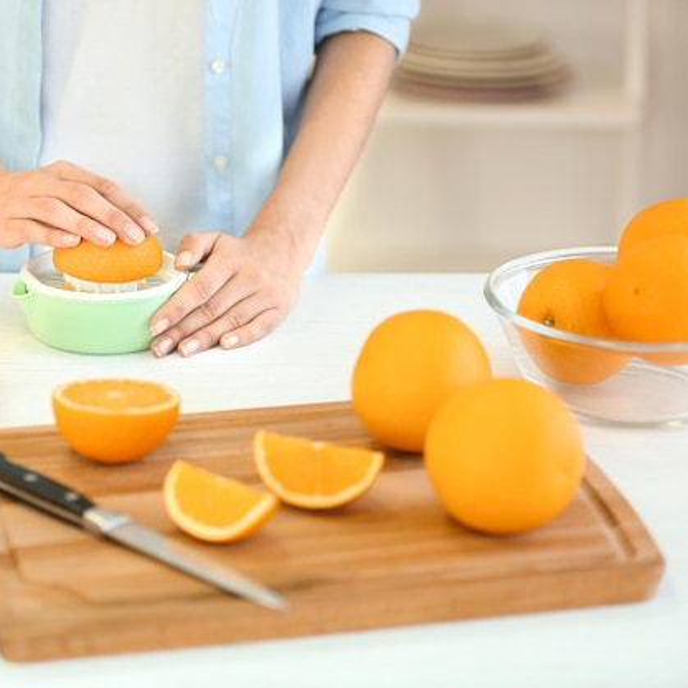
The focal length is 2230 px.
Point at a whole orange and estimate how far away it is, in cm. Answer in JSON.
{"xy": [504, 456], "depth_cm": 116.7}
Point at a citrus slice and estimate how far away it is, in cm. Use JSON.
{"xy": [314, 469], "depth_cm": 123.0}
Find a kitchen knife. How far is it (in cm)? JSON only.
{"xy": [113, 525], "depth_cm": 117.9}
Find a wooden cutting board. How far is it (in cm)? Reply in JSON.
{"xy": [286, 556], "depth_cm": 116.9}
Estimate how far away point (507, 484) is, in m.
1.167
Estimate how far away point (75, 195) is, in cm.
149.2
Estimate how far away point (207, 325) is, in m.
1.493
